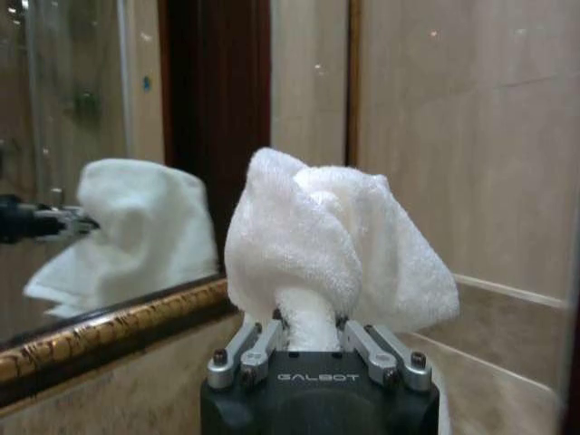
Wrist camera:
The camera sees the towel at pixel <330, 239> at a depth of 7.8 in.
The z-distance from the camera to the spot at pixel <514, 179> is 22.2 in.
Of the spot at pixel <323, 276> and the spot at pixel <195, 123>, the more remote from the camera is the spot at pixel <195, 123>.
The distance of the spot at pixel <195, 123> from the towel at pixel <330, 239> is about 52.9 in.
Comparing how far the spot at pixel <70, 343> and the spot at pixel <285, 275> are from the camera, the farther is the spot at pixel <70, 343>.
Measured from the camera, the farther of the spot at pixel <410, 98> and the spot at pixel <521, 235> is the spot at pixel <410, 98>.
